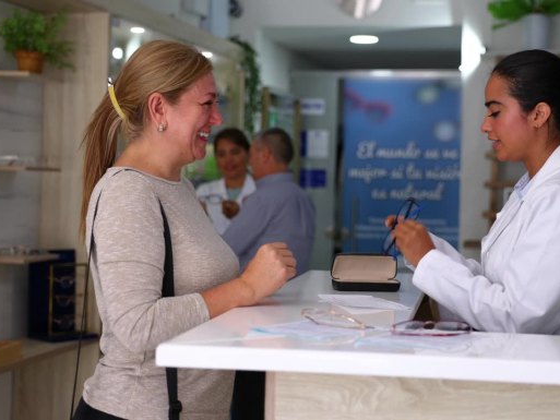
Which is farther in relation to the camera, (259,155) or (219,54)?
(219,54)

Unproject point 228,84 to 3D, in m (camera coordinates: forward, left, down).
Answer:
(6.88, 0.35, -0.86)

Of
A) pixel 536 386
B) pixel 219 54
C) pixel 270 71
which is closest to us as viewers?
pixel 536 386

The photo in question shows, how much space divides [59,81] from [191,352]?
3.56 metres

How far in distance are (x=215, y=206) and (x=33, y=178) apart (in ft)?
4.46

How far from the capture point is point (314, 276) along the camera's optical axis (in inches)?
125

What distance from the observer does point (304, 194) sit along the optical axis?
17.3 feet

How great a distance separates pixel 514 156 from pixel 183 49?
85 centimetres

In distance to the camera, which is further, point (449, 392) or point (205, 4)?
point (205, 4)

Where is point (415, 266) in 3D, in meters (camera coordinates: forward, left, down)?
(2.33, -0.31, 0.13)

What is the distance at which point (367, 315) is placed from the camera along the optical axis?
217cm

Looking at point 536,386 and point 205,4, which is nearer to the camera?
point 536,386

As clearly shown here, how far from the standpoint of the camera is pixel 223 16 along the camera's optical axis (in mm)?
7342

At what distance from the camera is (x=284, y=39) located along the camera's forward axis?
8393 mm

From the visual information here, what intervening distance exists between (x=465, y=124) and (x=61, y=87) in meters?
3.14

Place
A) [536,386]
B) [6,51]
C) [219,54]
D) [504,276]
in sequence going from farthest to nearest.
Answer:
[219,54] > [6,51] > [504,276] > [536,386]

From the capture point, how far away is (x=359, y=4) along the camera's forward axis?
739 cm

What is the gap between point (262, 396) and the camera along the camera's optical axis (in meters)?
2.89

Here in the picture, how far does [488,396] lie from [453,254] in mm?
802

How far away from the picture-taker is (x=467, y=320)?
222 cm

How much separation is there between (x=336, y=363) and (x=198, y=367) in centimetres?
23

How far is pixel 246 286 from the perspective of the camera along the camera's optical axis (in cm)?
218

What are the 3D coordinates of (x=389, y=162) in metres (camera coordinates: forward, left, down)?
(8.74, -0.95, -0.42)
